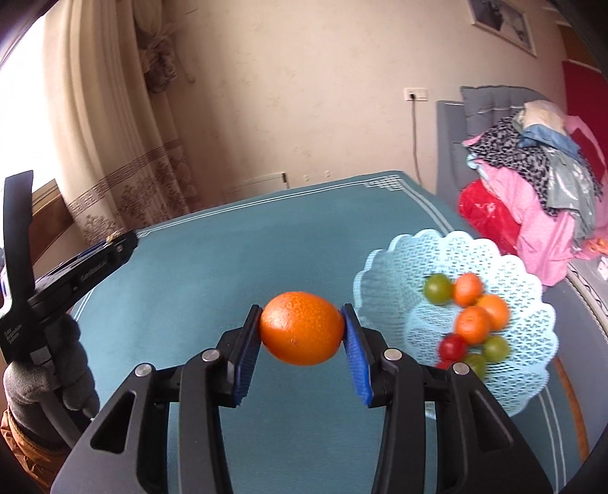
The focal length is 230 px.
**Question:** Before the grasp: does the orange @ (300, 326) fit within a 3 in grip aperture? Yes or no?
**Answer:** Yes

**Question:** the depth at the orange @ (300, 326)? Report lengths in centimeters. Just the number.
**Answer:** 9.1

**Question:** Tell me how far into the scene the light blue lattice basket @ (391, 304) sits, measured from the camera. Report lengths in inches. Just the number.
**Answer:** 8.4

